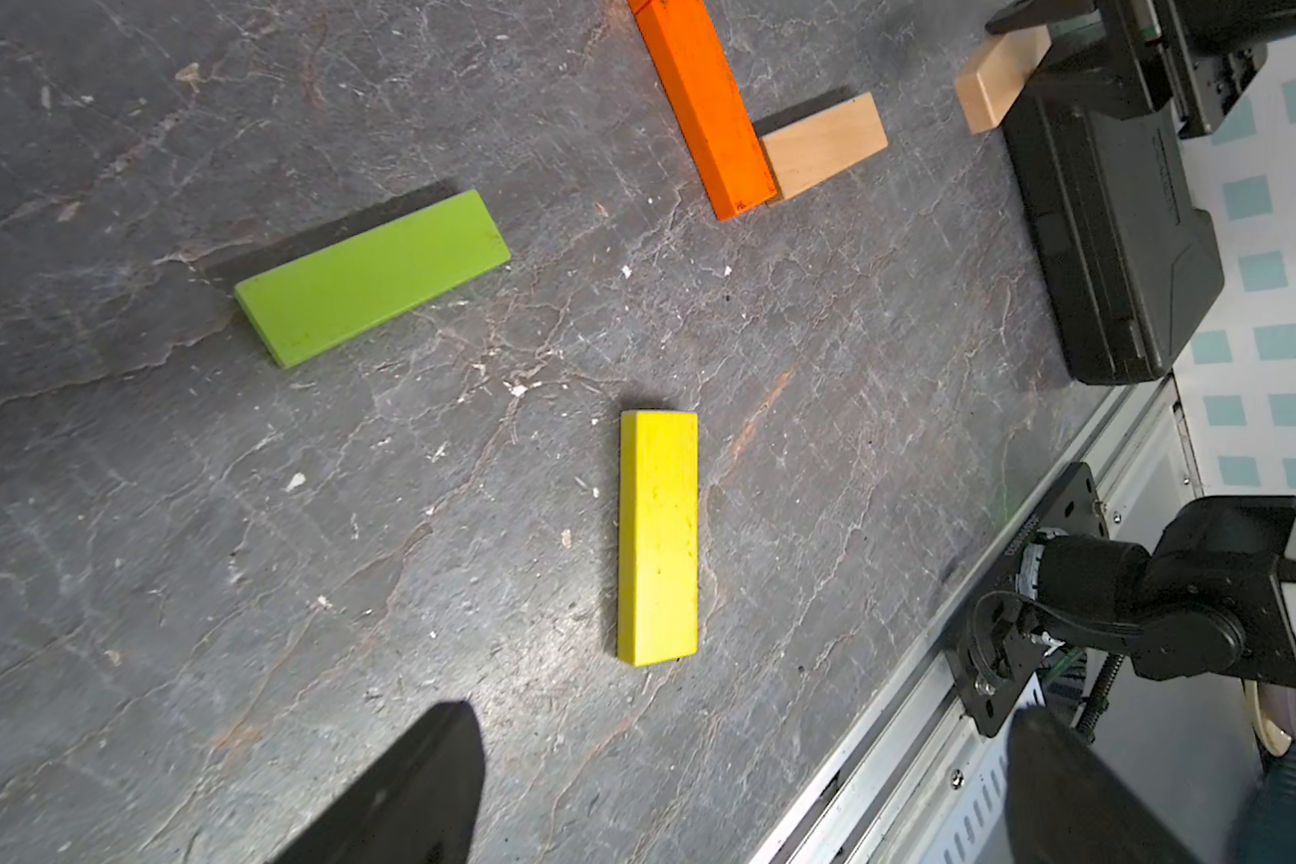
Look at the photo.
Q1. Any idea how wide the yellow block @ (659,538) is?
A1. The yellow block @ (659,538) measures 0.032m across.

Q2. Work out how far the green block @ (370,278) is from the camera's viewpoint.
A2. The image puts the green block @ (370,278) at a depth of 0.203m.

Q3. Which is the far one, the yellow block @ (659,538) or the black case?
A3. Of the yellow block @ (659,538) and the black case, the one with the larger depth is the black case.

